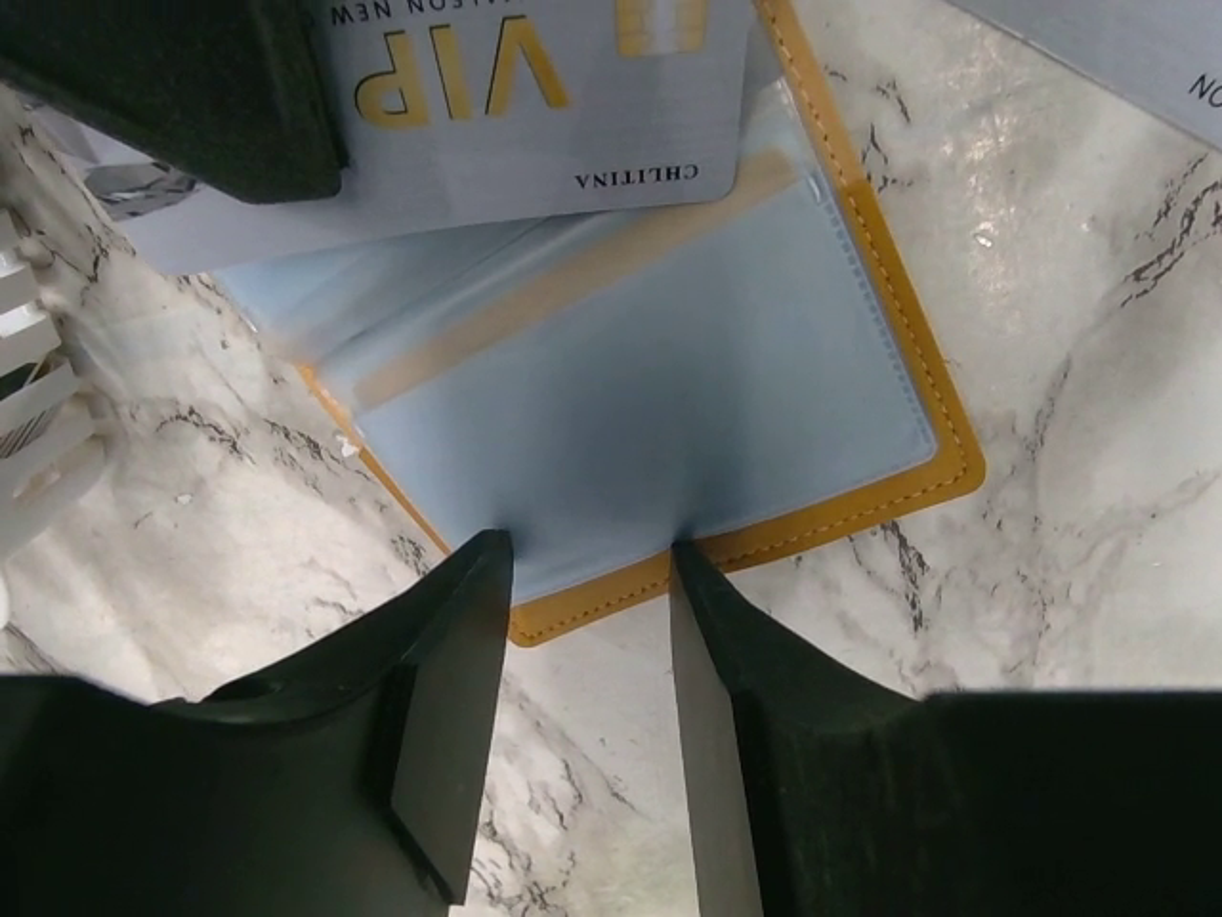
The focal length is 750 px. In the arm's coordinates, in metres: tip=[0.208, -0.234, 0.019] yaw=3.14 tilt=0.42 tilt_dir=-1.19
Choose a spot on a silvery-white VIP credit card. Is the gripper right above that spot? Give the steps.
Silvery-white VIP credit card: at (1152, 48)
Where the gripper would land: (586, 555)
Gap right in the image ≈ 0.080 m
Gap up in the image ≈ 0.088 m
Image right, in the arm's axes = (cos(yaw), sin(yaw)) = (cos(3.14), sin(3.14)) = (-1.000, 0.002)
Image up, in the arm's axes = (-sin(yaw), cos(yaw)) = (-0.002, -1.000)
Move = gap right · image right + gap up · image up = 0.080 · (-1.000, 0.002) + 0.088 · (-0.002, -1.000) = (-0.080, -0.088) m
New position = tip + move = (0.208, -0.234) + (-0.080, -0.088) = (0.128, -0.322) m
Distance to move = √((-0.080)² + (-0.088)²) = 0.119 m
Lined up (within 0.02 m)? 0.119 ≥ 0.02, so no
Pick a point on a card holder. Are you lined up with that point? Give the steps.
Card holder: at (715, 373)
Where the gripper would land: (586, 555)
Gap right in the image ≈ 0.024 m
Gap up in the image ≈ 0.040 m
Image right, in the arm's axes = (cos(yaw), sin(yaw)) = (cos(3.14), sin(3.14)) = (-1.000, 0.002)
Image up, in the arm's axes = (-sin(yaw), cos(yaw)) = (-0.002, -1.000)
Move = gap right · image right + gap up · image up = 0.024 · (-1.000, 0.002) + 0.040 · (-0.002, -1.000) = (-0.024, -0.040) m
New position = tip + move = (0.208, -0.234) + (-0.024, -0.040) = (0.184, -0.274) m
Distance to move = √((-0.024)² + (-0.040)²) = 0.047 m
Lined up (within 0.02 m)? 0.047 ≥ 0.02, so no
